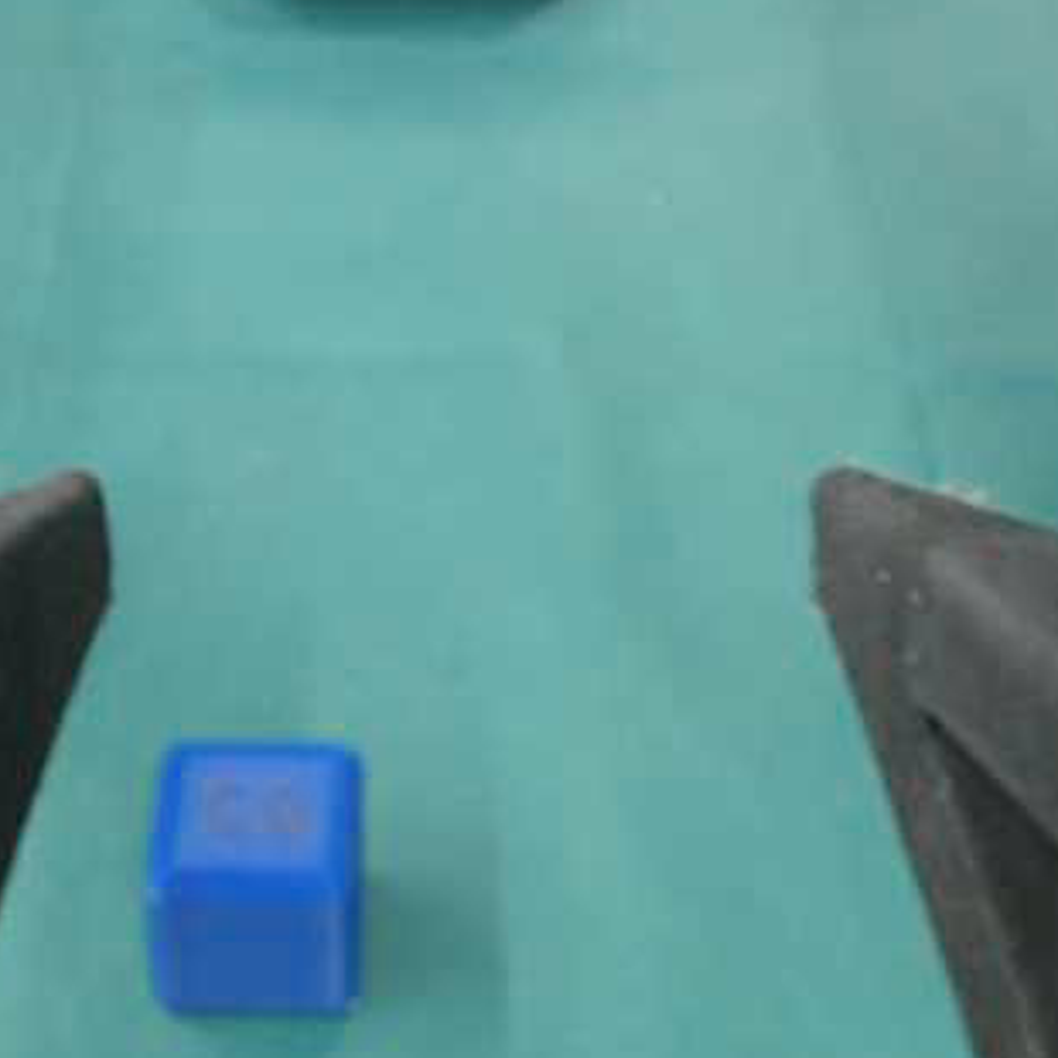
Input: Can you estimate how wide the block actually is? Reply in plain English.
Output: Best guess: 3.8 cm.
Input: Find the depth of the block. Reply in plain English.
Output: 40.1 cm or so.
